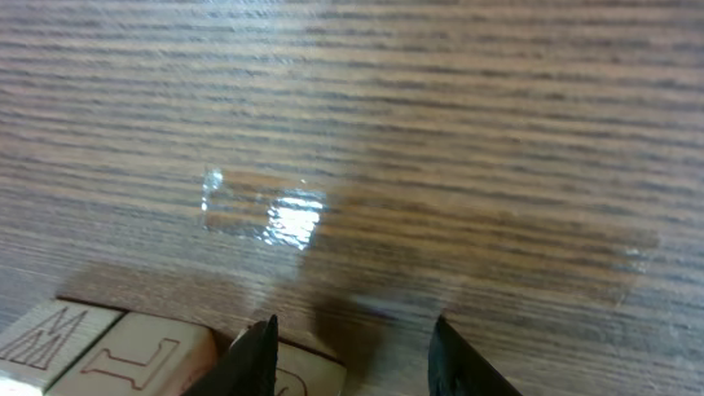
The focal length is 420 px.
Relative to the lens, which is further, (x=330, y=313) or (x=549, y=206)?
(x=330, y=313)

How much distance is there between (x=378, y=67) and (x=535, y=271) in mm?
49

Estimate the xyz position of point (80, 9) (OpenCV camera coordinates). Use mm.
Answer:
(-55, -38, 83)

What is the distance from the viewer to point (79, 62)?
0.293ft

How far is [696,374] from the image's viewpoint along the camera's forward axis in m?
0.083

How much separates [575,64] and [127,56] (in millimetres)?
84

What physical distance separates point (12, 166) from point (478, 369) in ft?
0.409

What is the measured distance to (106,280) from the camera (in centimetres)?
12.3

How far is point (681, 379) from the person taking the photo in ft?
0.278

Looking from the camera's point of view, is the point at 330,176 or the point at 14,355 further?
the point at 14,355

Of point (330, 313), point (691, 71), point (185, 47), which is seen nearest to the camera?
point (691, 71)

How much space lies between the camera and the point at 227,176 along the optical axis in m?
0.092

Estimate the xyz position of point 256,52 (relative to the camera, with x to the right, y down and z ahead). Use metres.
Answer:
(-0.018, -0.027, 0.077)

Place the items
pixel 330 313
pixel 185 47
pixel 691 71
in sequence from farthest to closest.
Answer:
pixel 330 313 → pixel 185 47 → pixel 691 71

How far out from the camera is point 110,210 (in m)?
0.108

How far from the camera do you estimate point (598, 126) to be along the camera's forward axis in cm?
6.7

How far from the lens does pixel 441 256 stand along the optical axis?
0.285 feet

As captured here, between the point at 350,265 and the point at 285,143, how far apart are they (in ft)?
0.102

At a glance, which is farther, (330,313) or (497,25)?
(330,313)

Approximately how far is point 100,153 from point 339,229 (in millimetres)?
61

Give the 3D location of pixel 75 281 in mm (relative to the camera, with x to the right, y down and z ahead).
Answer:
(-84, 25, 128)

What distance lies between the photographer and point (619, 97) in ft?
0.210

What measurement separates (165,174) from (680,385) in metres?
0.119
